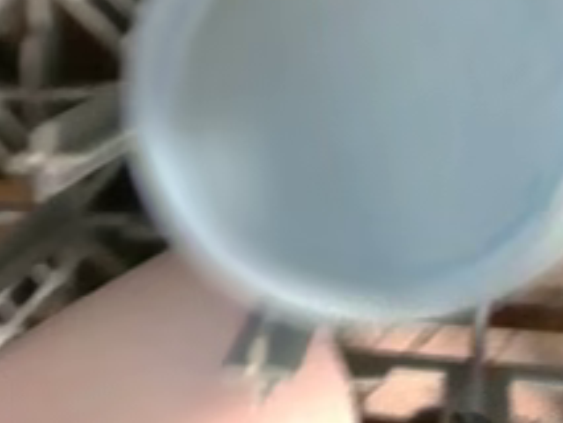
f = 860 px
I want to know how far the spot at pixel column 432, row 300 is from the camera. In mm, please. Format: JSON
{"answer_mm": 155}

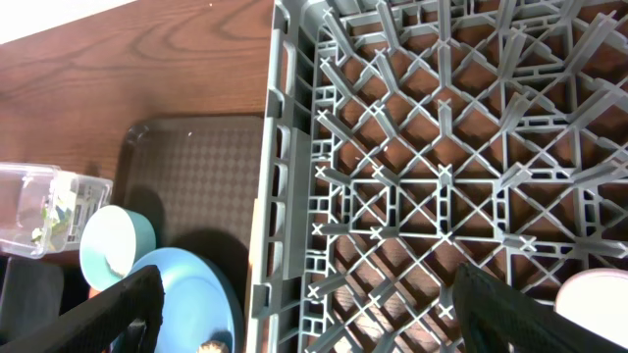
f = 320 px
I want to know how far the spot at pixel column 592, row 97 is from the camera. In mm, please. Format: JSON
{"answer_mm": 239}

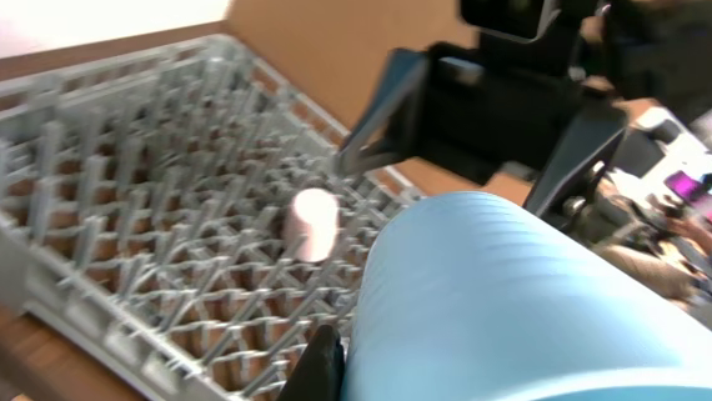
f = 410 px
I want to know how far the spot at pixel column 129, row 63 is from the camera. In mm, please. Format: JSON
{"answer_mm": 511}

